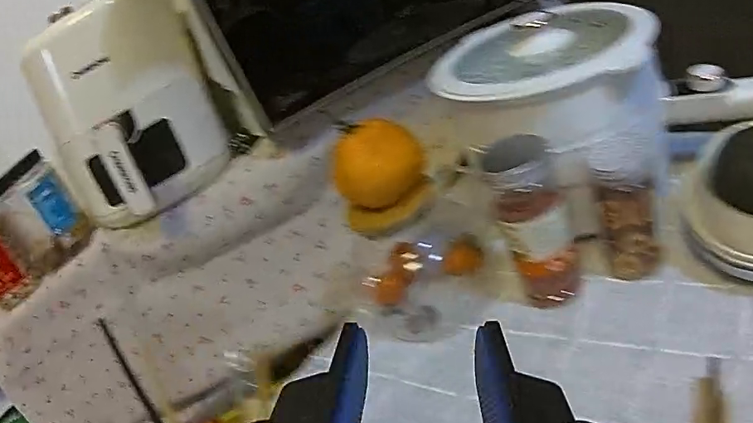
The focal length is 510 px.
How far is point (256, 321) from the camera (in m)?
0.674
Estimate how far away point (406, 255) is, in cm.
45.0
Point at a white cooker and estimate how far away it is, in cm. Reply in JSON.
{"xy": [555, 81], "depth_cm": 39.1}
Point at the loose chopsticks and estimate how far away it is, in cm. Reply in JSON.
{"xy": [708, 409], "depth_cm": 29.9}
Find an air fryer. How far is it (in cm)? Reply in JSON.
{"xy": [128, 123], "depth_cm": 54.0}
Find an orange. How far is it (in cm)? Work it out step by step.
Position in the image: (376, 162)
Endpoints: (332, 164), (423, 164)
Size in pixels = 423 - 332 = 91 px
Physical size: about 7.5 cm
Depth = focal length * physical size / size in pixels = 510 * 7.5 / 91 = 42.0 cm
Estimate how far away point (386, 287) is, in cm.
50.9
